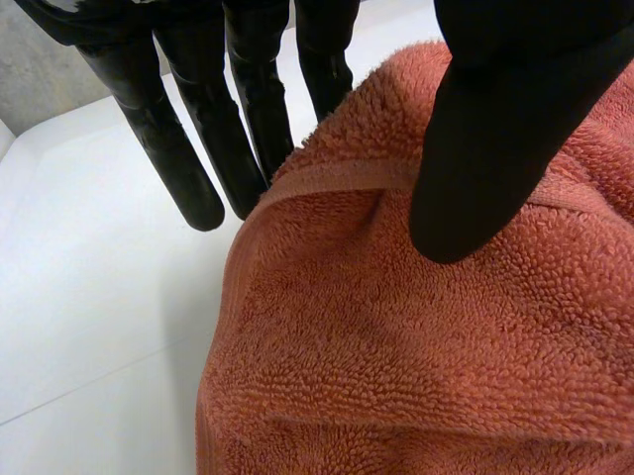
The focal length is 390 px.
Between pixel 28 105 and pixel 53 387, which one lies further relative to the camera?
pixel 28 105

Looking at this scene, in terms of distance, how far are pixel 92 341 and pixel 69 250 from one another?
0.353ft

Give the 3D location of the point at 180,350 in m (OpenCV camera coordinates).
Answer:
(-0.075, 0.061, 0.213)

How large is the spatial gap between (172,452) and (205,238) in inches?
5.56

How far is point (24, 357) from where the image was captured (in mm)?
231

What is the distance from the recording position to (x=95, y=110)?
1.799 feet

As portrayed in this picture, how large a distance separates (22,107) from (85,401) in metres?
0.551

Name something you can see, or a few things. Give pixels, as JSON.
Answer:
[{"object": "towel", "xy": [417, 356]}]

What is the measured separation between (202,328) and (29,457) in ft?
0.319

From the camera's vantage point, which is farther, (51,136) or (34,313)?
(51,136)

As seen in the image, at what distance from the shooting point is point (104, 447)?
18.1 cm

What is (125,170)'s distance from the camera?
37.3cm

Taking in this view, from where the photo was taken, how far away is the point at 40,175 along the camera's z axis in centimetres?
42.0

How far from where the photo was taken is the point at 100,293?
0.845ft

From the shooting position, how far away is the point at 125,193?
342 millimetres

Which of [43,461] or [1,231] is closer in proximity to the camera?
[43,461]

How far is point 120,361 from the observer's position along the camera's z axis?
0.214m

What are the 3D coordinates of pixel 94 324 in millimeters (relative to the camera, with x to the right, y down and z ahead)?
(-138, 52, 239)
